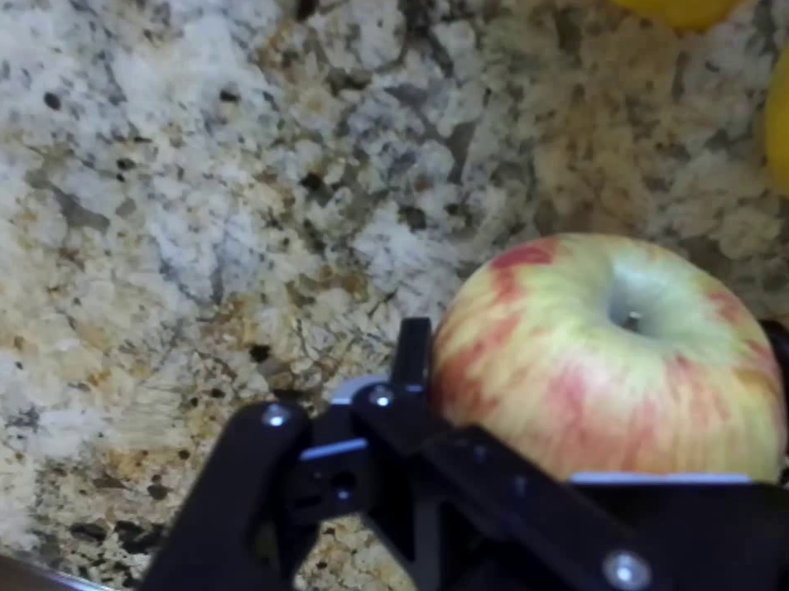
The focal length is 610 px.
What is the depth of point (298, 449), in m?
0.104
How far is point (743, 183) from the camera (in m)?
0.176
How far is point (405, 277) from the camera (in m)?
0.188
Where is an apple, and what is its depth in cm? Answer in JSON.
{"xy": [603, 360], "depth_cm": 12.1}
